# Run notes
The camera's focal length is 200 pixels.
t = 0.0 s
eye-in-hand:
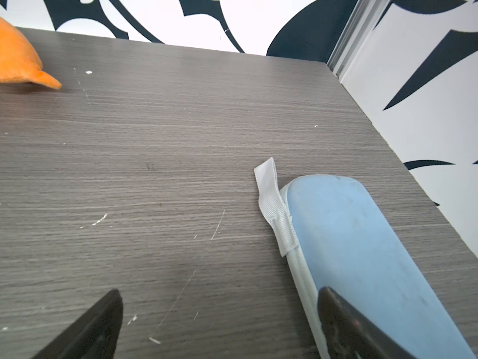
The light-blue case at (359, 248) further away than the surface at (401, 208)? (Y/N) N.
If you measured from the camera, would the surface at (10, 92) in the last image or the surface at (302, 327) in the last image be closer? surface at (302, 327) in the last image
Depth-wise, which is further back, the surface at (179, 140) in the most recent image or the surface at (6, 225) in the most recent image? surface at (179, 140) in the most recent image
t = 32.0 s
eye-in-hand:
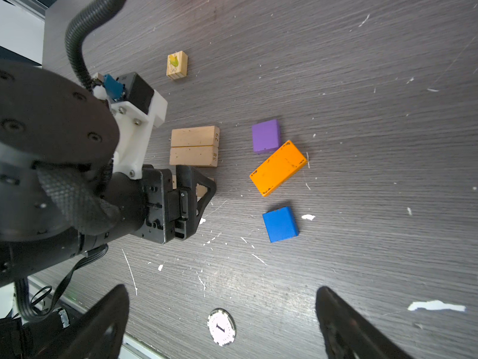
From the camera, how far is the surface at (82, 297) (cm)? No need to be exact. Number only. 38
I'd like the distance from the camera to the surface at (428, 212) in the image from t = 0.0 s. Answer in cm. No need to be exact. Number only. 24
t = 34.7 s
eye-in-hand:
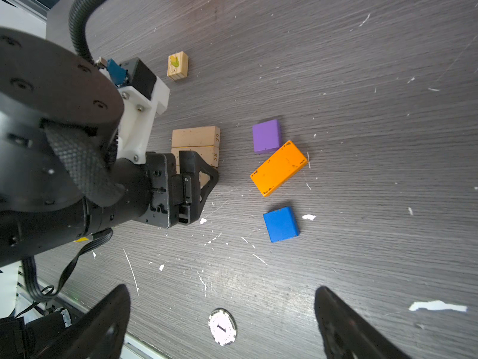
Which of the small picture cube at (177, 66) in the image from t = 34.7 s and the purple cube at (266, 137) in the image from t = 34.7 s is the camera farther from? small picture cube
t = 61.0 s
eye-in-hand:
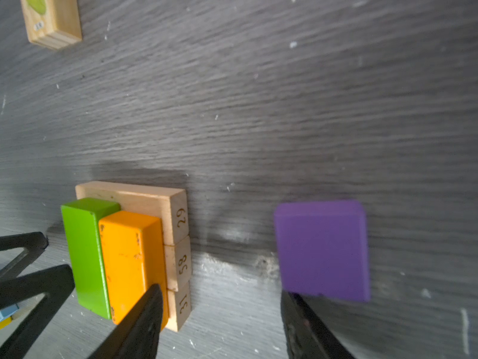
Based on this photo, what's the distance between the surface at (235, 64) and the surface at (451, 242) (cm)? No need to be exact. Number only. 10
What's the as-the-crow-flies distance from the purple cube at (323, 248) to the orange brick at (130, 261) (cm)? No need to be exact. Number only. 8
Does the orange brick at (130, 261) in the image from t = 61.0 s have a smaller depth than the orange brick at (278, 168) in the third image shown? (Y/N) Y.
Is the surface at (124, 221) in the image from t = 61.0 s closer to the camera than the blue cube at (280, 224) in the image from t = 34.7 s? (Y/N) Y.
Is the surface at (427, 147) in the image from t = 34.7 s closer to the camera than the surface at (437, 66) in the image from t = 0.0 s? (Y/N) Y.
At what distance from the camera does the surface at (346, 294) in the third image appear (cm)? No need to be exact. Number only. 20
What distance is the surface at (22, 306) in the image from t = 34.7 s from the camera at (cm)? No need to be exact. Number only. 51
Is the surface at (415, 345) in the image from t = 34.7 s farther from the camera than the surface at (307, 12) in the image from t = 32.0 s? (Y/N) N.
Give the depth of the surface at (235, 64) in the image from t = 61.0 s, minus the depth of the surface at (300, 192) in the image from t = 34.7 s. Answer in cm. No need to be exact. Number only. -14
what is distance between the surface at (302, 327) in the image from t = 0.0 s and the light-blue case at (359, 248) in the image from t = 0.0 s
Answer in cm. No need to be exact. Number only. 6
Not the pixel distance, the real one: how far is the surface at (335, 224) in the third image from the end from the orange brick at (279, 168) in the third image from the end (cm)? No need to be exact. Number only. 8
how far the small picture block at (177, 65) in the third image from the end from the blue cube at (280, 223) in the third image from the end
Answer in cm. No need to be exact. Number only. 26
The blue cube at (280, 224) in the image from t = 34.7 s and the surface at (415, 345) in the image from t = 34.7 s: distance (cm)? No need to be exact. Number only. 14
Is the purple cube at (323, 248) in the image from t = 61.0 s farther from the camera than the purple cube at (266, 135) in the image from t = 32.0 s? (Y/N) N.
